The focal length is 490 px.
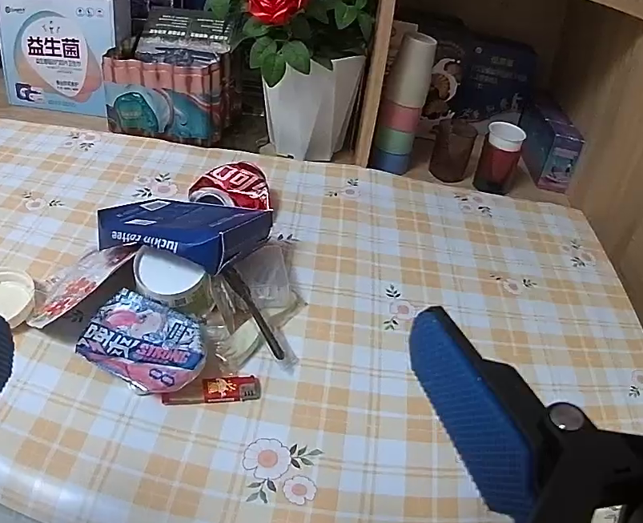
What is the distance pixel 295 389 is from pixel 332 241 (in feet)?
0.746

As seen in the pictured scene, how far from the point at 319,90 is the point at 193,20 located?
1.011ft

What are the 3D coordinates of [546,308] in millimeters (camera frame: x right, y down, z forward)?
(288, 69, 582)

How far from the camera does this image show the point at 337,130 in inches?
30.62

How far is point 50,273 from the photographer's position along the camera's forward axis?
48.9 centimetres

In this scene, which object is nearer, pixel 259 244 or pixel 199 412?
pixel 199 412

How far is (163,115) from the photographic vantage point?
2.424 feet

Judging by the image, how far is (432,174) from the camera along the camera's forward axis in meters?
0.839

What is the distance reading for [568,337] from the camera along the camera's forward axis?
21.55 inches

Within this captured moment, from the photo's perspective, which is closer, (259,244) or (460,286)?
(259,244)

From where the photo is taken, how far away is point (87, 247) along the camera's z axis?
53.2 cm

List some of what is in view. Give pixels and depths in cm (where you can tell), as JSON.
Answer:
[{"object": "crushed red can", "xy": [233, 183], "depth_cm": 61.2}, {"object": "small red packet", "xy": [211, 389], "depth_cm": 41.8}, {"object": "pink-blue snack wrapper", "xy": [143, 341], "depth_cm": 41.4}, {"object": "checked tablecloth", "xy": [413, 305]}, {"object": "blue coffee box", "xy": [184, 232], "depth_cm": 43.7}, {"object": "dark stick", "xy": [261, 320], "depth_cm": 47.4}]

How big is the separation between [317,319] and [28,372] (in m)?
0.292

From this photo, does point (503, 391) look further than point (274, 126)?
No

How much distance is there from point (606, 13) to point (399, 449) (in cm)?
75.8

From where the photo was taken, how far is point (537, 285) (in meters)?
0.614

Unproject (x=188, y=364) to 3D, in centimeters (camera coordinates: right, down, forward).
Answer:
(-10.7, 8.8, 39.7)

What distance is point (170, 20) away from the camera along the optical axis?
80.0cm
